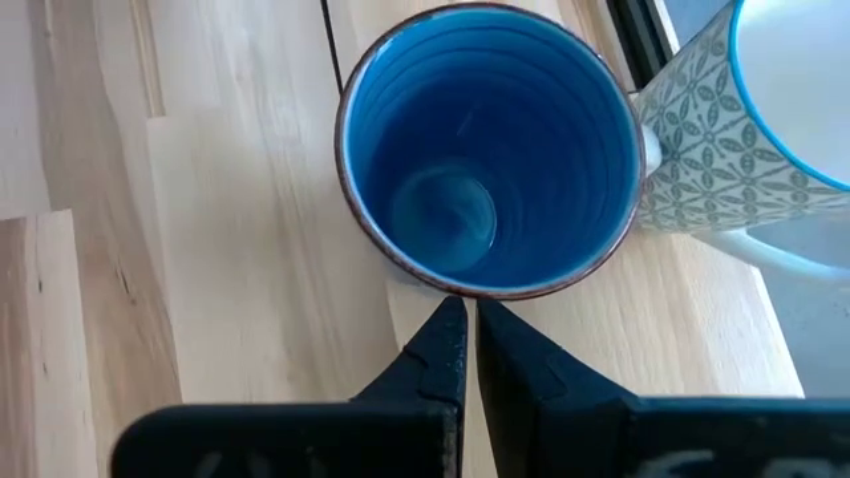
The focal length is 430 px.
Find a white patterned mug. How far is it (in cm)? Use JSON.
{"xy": [745, 104], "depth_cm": 12.8}
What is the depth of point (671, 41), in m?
0.286
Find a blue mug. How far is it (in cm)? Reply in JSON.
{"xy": [488, 141], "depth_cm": 17.9}
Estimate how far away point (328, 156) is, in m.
0.263
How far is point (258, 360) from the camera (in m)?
0.236
